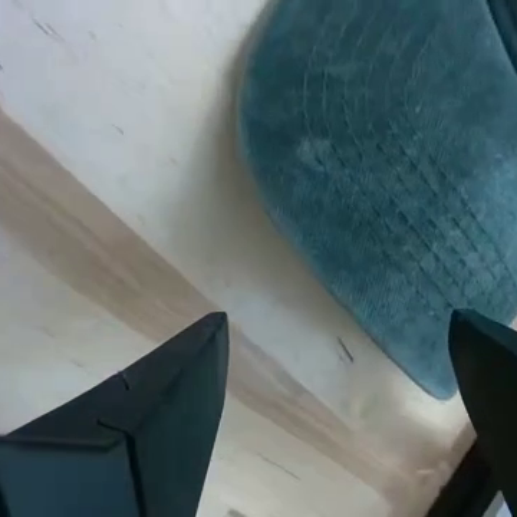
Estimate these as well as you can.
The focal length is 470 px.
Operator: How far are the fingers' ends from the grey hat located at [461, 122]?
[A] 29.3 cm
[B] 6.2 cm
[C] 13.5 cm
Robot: B
